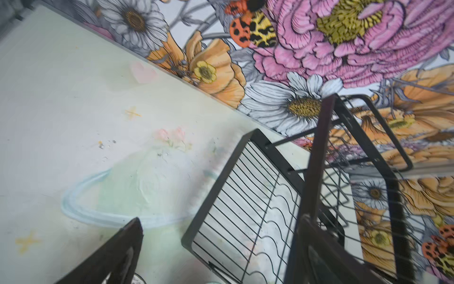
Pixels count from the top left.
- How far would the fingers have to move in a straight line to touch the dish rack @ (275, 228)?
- 37.4 cm.
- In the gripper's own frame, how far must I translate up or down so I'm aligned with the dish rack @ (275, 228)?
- Down by 28.4 cm.
